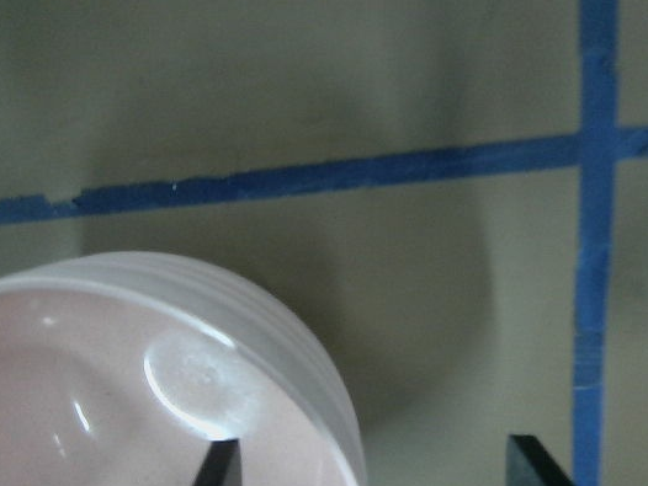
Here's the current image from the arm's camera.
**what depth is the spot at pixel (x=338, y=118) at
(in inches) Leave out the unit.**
7.0

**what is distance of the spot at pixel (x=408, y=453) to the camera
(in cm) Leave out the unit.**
22.1

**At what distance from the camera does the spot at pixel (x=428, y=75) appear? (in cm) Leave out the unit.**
16.8

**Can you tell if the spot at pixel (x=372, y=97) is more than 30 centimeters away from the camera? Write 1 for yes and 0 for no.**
0

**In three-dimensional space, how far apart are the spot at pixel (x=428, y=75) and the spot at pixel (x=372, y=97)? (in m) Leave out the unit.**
0.018

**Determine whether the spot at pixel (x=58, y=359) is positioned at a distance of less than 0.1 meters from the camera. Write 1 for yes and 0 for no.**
0

